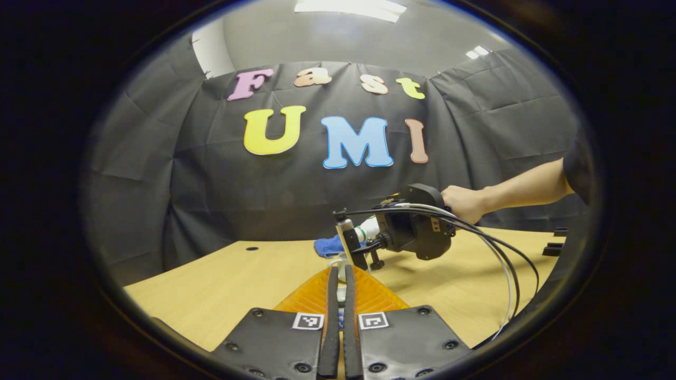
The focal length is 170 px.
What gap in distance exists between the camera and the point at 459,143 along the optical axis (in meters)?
0.887

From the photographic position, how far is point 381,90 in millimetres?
921

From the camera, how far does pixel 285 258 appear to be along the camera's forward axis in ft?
1.760

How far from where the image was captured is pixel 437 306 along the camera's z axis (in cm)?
19.0

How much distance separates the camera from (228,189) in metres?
0.734

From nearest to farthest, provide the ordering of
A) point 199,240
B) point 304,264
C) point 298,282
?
1. point 298,282
2. point 304,264
3. point 199,240

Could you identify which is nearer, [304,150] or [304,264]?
[304,264]

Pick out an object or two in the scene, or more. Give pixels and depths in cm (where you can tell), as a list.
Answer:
- wooden table (222, 285): 28.0 cm
- teapot lid (342, 293)
- bottle (366, 229)
- blue cloth (328, 245): 59.3 cm

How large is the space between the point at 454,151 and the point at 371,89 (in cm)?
70.7

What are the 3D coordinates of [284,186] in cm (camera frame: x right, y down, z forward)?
(-27.1, -4.0, 77.9)

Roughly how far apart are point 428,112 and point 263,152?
3.566 feet

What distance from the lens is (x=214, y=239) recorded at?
71.3 centimetres

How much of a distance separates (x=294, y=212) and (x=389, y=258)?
19.64 inches

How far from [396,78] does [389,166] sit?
861 mm

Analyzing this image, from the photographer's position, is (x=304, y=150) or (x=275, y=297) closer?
(x=275, y=297)

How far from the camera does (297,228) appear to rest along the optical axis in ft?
2.597

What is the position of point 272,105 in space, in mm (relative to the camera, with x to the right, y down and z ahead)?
(-393, -568, 788)

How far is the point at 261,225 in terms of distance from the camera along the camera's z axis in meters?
0.767
